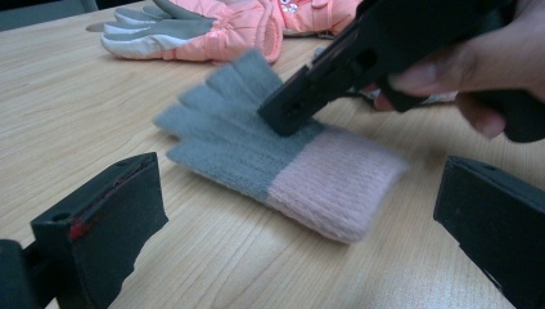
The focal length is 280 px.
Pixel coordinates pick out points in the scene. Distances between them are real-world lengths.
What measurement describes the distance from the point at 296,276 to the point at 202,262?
0.045 meters

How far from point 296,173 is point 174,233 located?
0.237 feet

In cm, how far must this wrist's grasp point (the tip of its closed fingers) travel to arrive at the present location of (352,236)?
4.4

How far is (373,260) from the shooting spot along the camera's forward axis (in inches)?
5.32

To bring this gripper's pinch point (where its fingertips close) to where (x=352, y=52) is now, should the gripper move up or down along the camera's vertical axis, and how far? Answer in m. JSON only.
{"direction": "up", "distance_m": 0.051}

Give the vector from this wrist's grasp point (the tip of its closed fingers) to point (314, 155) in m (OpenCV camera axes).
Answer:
(0.015, -0.007, 0.054)

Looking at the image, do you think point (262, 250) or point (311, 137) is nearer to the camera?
point (262, 250)

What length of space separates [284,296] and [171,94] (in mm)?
199

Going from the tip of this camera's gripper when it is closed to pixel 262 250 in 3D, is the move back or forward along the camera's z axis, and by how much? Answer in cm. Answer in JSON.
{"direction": "forward", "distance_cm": 2.5}

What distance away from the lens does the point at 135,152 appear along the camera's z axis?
0.630 feet

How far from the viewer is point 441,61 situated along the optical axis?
0.120 metres

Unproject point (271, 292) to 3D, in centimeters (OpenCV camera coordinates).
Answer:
(0.0, 6.1, 12.3)

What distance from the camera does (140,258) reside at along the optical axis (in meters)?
0.134

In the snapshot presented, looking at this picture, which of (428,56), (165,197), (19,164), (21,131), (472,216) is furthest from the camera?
(21,131)

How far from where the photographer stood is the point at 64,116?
0.224m

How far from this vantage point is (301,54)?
32.3 centimetres

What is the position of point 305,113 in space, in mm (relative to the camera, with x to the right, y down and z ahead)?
(19, -23, 161)

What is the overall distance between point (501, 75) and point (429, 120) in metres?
0.115

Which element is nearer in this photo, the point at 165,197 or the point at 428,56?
the point at 428,56

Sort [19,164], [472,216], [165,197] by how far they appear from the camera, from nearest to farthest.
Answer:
[472,216] < [165,197] < [19,164]

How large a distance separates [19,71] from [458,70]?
0.379 m

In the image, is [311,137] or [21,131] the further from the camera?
[21,131]

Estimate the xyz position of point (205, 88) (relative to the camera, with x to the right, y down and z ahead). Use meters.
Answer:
(-0.051, -0.051, 0.213)

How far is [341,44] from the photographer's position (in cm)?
13.2

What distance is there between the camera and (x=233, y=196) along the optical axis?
16.4 cm

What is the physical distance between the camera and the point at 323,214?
13.6 cm

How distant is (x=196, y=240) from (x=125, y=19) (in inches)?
12.33
